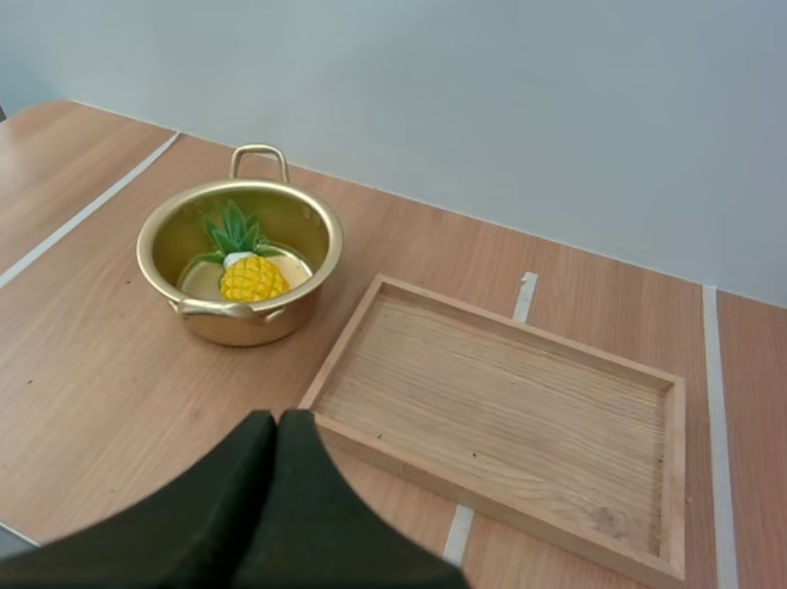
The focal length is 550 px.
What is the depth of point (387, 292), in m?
0.486
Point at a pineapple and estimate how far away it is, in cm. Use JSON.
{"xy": [250, 275], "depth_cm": 43.2}
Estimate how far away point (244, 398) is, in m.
0.421
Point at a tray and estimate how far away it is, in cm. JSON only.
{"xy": [507, 421], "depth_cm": 40.5}
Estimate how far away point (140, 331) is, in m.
0.462
